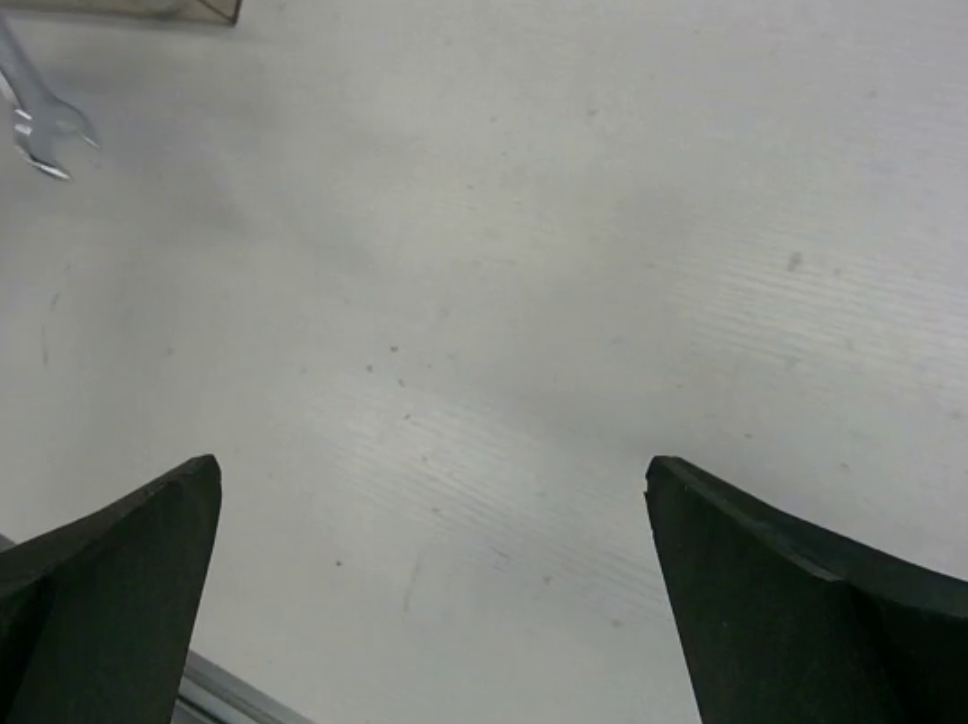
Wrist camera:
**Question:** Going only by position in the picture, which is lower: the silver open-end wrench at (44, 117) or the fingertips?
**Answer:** the fingertips

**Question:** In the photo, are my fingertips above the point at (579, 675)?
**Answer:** yes

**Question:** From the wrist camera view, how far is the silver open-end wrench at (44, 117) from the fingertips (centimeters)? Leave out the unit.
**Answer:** 33.3

